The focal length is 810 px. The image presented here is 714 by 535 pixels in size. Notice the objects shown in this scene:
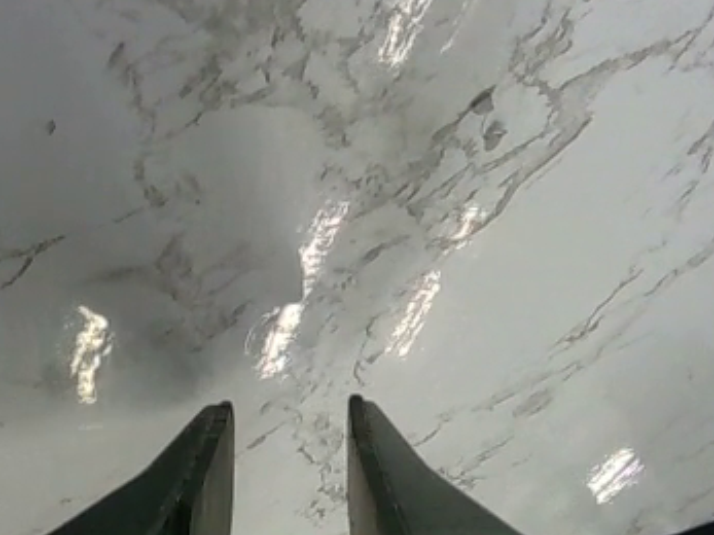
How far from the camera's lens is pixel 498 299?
0.172 m

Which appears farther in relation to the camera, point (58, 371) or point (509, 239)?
point (509, 239)

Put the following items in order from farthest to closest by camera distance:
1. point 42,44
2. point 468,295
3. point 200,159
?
1. point 468,295
2. point 200,159
3. point 42,44

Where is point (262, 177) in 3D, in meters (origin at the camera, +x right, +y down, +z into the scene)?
(-0.014, -0.013, 0.118)

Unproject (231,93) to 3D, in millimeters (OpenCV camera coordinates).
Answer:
(-16, -22, 105)

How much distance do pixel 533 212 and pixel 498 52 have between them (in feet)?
0.137

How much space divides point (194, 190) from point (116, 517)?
0.048m

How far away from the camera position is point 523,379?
0.679 feet

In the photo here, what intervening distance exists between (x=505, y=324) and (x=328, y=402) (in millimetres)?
43

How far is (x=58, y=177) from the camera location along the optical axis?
102 millimetres

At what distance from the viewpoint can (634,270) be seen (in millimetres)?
188

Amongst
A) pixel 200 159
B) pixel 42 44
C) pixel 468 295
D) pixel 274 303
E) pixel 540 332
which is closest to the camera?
pixel 42 44

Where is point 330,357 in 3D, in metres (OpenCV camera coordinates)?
(-0.005, 0.018, 0.161)

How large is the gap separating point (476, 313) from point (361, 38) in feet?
0.263

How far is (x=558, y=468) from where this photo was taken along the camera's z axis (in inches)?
10.69

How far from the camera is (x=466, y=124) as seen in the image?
0.421ft

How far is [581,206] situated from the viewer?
15.9cm

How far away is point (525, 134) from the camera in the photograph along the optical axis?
13.6 cm

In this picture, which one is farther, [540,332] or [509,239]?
[540,332]

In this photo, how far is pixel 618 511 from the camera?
1.140 ft

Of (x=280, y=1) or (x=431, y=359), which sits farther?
(x=431, y=359)

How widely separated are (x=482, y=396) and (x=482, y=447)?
0.103ft

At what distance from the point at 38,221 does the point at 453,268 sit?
0.261 feet
